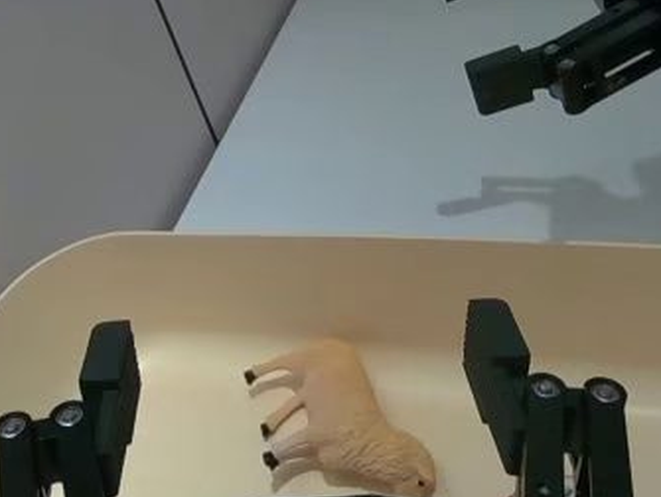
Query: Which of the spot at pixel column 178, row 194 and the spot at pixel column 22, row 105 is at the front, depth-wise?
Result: spot at pixel column 22, row 105
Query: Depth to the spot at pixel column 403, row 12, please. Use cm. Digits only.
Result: 63.2
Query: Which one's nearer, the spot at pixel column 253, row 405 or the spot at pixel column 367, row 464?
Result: spot at pixel column 367, row 464
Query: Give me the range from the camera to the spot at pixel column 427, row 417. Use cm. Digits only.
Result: 35.4
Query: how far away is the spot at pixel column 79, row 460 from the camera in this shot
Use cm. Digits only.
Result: 15.0
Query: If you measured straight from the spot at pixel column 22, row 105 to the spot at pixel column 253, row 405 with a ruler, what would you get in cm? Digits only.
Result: 18.0
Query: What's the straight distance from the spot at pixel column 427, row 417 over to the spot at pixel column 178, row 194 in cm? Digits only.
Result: 22.9
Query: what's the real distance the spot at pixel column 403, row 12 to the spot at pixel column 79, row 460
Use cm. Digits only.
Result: 54.7
